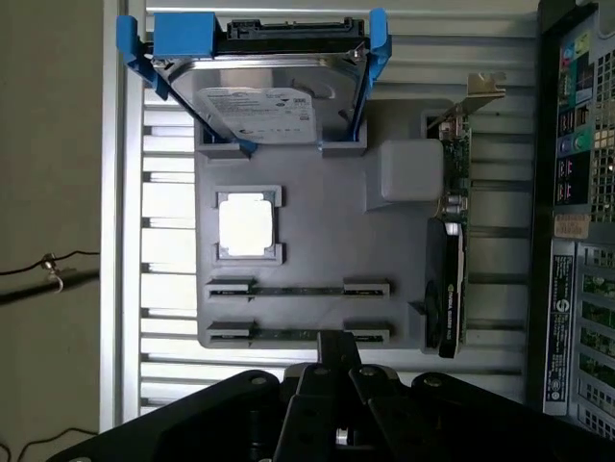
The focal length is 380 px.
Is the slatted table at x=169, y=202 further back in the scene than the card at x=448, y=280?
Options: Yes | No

Yes

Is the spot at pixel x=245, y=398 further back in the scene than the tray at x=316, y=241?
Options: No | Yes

No

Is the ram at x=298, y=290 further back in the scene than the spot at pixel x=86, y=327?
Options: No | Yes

No

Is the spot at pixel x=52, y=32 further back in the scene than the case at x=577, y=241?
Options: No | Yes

Yes

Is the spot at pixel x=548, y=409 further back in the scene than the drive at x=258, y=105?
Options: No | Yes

Yes

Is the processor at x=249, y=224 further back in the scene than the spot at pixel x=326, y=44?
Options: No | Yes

Yes

